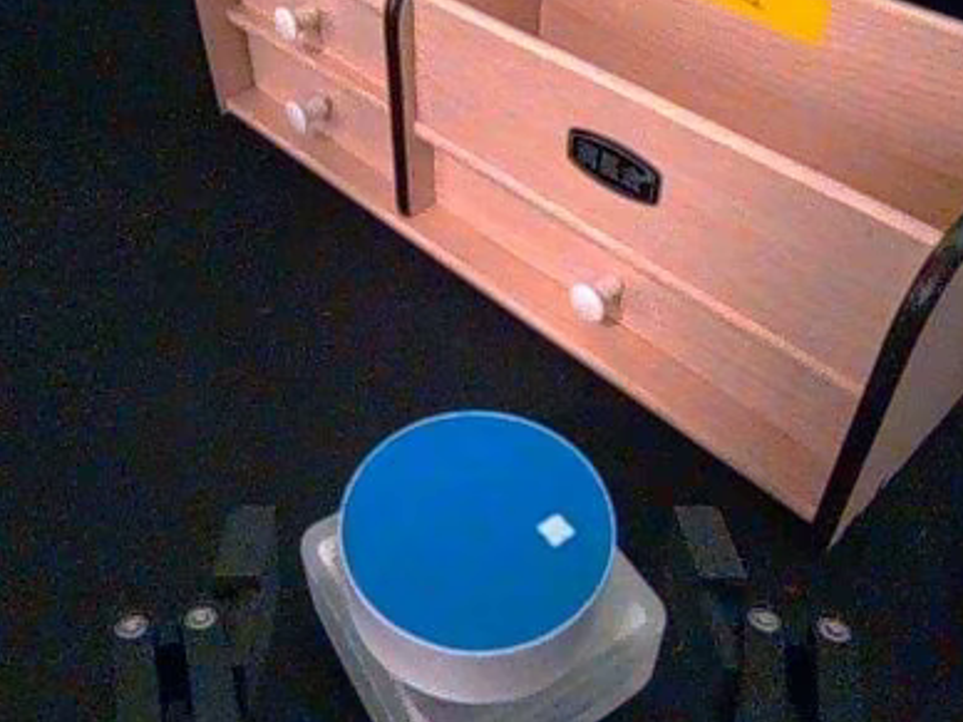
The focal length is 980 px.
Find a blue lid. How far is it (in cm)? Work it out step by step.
Pixel: (475, 514)
Edges: (341, 533), (614, 533)
Size in pixels = 614 - 341 = 273 px
True size ≈ 5.3 cm
Distance = focal length * true size / size in pixels = 980 * 5.3 / 273 = 19.0 cm
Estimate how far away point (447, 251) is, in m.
0.323
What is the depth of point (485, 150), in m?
0.294
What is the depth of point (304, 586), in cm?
24.4
